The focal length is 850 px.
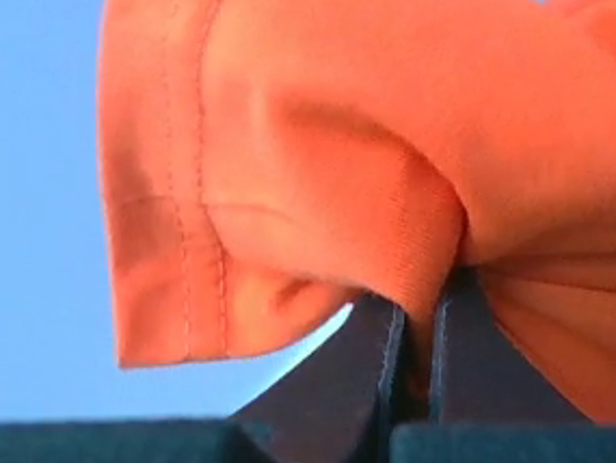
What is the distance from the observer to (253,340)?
139 mm

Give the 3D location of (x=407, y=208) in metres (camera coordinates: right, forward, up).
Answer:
(0.013, 0.114, 0.003)

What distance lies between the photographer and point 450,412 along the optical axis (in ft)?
0.264

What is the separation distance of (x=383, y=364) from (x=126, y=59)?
61 mm

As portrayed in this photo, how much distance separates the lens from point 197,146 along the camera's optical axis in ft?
0.419

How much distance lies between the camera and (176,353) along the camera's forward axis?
14.5 cm

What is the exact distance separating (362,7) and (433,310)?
0.138 ft

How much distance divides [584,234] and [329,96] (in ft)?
0.140

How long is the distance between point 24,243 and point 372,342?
570mm

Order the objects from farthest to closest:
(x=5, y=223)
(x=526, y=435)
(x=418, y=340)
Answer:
1. (x=5, y=223)
2. (x=418, y=340)
3. (x=526, y=435)

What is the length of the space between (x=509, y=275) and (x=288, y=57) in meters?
0.047

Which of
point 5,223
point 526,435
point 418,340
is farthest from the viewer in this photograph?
point 5,223

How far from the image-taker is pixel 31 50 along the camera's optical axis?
551 mm

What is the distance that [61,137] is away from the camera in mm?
594

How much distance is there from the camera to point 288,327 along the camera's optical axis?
13.5 centimetres

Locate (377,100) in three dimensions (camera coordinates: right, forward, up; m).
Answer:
(0.009, 0.110, 0.017)

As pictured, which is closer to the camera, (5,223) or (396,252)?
(396,252)

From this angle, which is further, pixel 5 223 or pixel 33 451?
pixel 5 223

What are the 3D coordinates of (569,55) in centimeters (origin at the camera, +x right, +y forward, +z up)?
(3.7, 11.5, 2.5)

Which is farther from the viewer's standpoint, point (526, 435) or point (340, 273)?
point (340, 273)

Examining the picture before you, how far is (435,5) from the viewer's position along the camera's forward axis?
0.376 feet

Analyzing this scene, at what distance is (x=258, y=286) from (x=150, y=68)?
37mm

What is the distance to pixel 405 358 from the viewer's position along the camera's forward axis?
0.098 meters
